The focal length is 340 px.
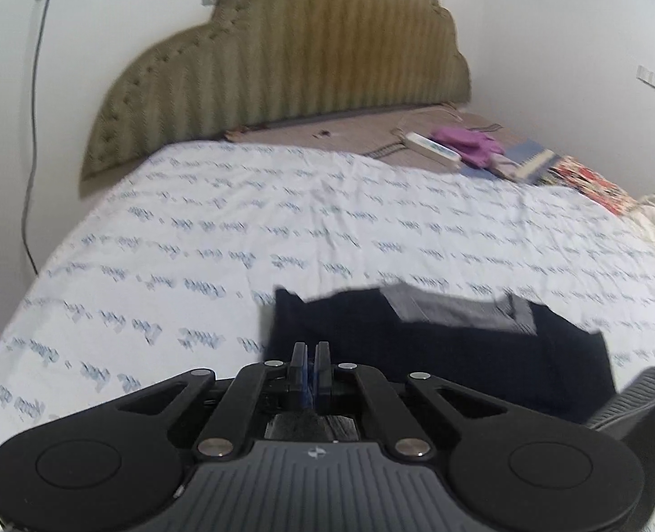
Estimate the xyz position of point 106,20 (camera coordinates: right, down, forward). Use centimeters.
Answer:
(-50.4, -57.7, 49.0)

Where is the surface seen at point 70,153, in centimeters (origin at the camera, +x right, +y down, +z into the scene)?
(-61.9, -27.6, 60.3)

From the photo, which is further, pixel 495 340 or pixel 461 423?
pixel 495 340

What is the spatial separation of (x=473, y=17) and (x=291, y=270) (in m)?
2.13

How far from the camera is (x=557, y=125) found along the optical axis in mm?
1596

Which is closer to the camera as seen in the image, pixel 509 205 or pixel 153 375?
pixel 153 375

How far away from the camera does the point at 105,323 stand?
0.30 m

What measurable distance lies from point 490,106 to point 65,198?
2321 millimetres

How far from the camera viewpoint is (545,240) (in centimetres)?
56.2

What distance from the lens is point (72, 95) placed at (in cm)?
53.2

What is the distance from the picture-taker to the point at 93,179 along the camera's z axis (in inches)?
27.25

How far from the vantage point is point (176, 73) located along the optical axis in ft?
2.23

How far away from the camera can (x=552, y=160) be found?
1244 millimetres

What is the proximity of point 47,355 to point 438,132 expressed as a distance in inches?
46.25

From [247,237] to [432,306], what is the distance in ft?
0.85

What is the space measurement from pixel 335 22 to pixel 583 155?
65.70 inches

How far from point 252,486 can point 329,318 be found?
11.51 inches

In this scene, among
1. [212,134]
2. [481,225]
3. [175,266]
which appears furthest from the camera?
[212,134]

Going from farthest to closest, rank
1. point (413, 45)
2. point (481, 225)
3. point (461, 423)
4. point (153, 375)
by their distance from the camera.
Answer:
point (413, 45), point (481, 225), point (153, 375), point (461, 423)

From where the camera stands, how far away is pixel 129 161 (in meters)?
0.71

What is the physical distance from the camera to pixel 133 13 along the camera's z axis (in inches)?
20.88

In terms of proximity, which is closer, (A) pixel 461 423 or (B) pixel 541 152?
(A) pixel 461 423

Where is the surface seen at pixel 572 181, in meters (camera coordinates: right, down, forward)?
(0.920, -0.319, 0.984)
